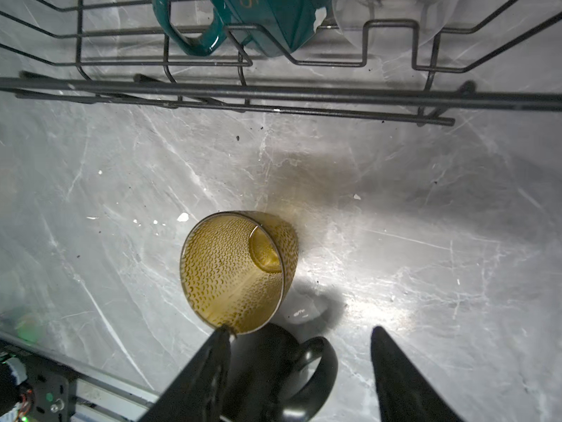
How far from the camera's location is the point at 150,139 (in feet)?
0.85

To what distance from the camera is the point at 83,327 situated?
31.4 cm

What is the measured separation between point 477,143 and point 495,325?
5.19 inches

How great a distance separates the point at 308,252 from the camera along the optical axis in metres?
0.21

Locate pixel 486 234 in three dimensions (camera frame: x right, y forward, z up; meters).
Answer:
(0.157, 0.170, -0.017)

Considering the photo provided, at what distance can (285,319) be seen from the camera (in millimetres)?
228

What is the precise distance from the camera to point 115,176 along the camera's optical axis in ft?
0.92

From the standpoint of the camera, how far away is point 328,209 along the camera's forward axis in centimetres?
20.7

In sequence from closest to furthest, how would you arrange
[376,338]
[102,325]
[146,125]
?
[376,338], [146,125], [102,325]

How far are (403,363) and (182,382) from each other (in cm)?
6.4

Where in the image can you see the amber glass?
[236,270]

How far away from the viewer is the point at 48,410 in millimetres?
324

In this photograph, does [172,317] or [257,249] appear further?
[172,317]

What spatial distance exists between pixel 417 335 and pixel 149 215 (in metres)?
0.28

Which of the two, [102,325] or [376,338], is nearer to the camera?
[376,338]

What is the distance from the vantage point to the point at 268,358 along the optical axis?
0.19 meters

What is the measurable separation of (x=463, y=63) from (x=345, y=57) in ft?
0.29

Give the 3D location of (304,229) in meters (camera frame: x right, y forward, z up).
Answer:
(0.023, 0.215, -0.015)
